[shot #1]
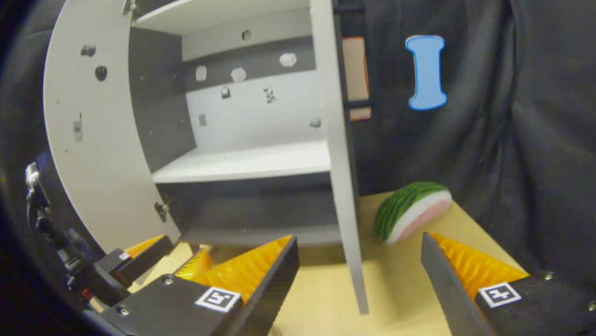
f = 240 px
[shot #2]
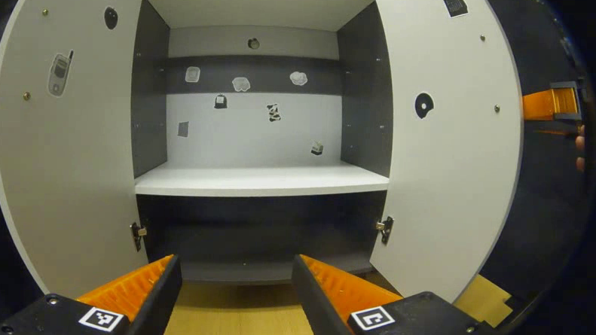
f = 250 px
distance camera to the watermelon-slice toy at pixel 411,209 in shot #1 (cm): 59.6
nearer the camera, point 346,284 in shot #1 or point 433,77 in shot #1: point 346,284 in shot #1
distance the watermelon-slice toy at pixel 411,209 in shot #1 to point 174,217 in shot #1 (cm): 69.3
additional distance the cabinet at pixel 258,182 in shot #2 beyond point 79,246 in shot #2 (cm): 26.5
